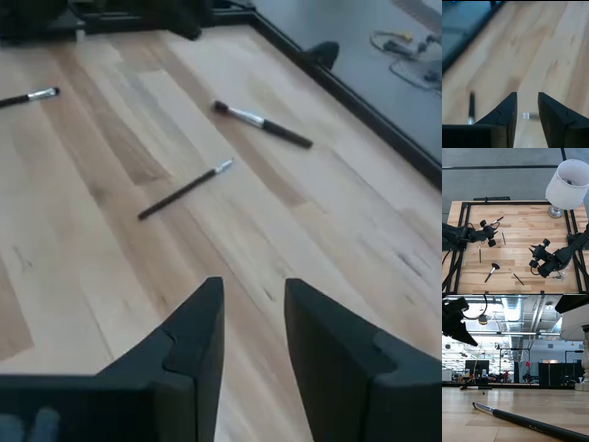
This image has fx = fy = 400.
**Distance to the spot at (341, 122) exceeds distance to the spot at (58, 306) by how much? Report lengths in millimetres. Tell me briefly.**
Around 275 mm, I think.

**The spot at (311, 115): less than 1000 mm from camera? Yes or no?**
Yes.

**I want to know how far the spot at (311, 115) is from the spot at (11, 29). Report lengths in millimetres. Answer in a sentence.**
It's about 403 mm.

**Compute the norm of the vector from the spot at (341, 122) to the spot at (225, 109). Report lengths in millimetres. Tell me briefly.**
Somewhere around 176 mm.

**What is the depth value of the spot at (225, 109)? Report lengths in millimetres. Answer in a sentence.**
Its depth is about 512 mm.

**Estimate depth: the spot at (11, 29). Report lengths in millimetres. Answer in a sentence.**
That's 493 mm.

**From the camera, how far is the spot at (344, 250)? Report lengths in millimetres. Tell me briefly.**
Around 406 mm.

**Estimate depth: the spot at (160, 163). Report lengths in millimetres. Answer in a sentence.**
The depth is 424 mm.

